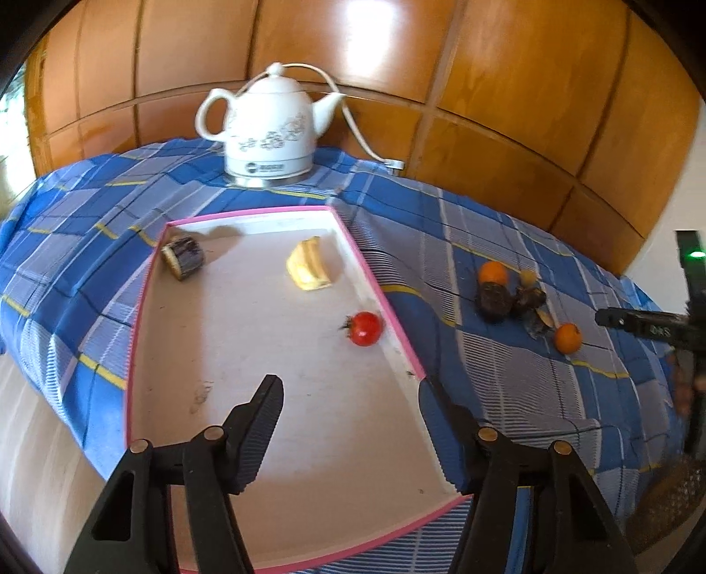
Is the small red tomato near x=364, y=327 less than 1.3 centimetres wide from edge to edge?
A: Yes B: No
B
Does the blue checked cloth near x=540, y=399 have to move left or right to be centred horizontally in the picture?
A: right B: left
B
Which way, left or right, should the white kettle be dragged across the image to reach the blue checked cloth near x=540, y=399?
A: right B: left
A
